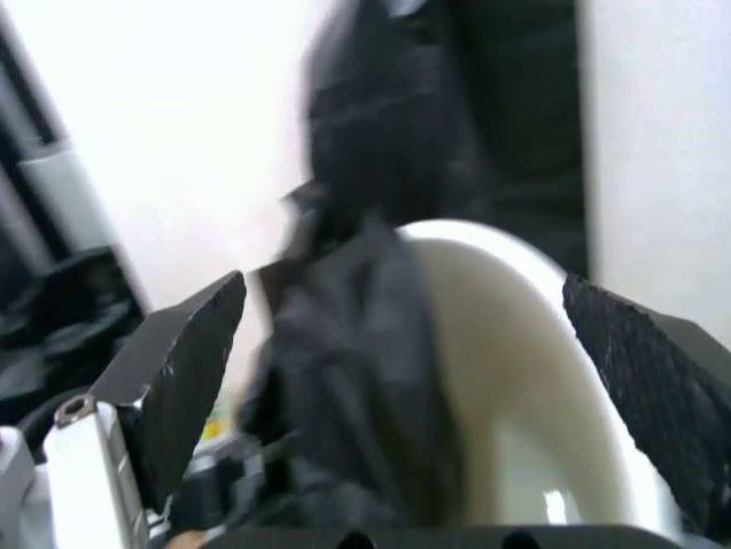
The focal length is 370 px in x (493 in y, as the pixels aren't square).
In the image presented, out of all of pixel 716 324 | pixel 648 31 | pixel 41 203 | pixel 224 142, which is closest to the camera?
pixel 648 31

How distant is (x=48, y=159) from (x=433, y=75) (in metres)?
1.001

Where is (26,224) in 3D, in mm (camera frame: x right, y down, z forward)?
(-885, -98, 958)

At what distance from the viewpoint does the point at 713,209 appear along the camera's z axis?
1.208ft

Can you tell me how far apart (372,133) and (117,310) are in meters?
0.858

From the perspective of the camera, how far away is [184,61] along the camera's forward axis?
48.7 centimetres

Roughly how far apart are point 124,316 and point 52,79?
494mm

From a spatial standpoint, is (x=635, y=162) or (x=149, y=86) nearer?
(x=635, y=162)

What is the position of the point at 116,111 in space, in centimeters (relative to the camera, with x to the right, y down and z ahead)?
(-37.8, -18.4, 55.7)

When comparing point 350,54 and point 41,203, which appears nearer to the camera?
point 350,54

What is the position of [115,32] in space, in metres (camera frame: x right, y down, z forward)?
(-0.342, -0.247, 0.503)

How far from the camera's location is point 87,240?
98.9 cm

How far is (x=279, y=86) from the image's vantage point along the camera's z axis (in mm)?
461

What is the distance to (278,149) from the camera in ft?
1.629

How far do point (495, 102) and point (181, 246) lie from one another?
1.726 feet

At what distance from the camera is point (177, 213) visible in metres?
0.603

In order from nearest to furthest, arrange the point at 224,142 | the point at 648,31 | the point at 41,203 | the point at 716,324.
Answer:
the point at 648,31, the point at 716,324, the point at 224,142, the point at 41,203

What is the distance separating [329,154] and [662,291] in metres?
0.389

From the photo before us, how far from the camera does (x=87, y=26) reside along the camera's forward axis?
1.684 ft

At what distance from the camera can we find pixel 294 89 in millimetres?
455

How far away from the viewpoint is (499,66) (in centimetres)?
34.1

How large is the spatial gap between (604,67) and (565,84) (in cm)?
5.6

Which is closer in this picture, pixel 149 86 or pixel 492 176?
pixel 492 176
